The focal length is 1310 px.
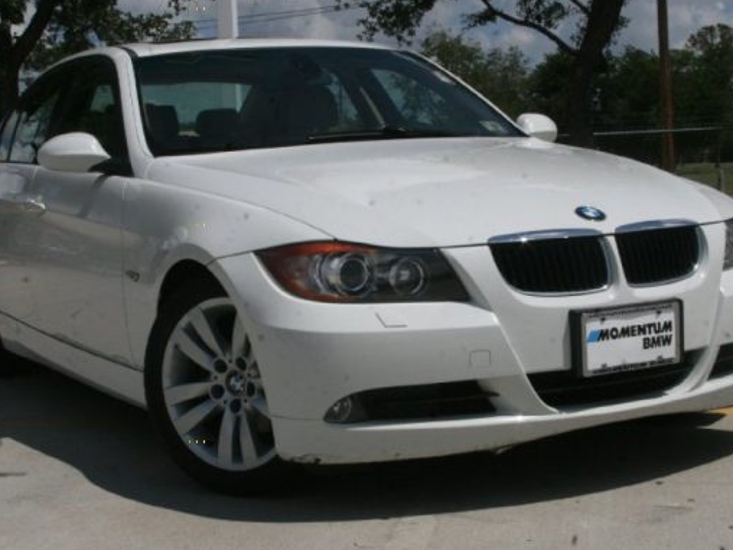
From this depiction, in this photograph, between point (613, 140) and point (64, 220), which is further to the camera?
point (613, 140)

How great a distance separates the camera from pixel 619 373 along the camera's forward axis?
13.8ft

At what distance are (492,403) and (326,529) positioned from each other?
25.6 inches

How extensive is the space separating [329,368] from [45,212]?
2.26 metres

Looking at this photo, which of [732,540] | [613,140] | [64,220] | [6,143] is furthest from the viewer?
[613,140]

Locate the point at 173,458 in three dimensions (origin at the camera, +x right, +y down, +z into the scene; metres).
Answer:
(-0.68, 0.65, 4.64)

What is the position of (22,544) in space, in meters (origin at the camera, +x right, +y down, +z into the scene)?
(-1.07, 0.84, 4.07)

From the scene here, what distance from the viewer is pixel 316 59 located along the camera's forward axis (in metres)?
5.82

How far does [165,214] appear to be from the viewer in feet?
15.3

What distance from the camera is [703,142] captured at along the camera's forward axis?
17.5m

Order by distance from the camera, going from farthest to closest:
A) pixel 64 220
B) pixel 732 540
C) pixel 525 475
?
pixel 64 220
pixel 525 475
pixel 732 540

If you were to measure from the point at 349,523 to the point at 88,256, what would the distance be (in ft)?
5.75

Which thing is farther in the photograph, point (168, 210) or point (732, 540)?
point (168, 210)

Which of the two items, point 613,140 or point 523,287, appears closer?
point 523,287

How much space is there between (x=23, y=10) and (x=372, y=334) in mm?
15391

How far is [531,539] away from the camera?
153 inches

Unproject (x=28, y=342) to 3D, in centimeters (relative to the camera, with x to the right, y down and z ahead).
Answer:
(-160, 32, 618)

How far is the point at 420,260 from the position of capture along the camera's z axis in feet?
13.3

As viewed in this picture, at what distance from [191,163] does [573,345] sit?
1.67 m

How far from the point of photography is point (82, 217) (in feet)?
17.4

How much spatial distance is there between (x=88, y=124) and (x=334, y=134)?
123cm

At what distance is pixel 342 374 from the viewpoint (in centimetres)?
395

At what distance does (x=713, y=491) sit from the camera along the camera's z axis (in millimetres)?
4336
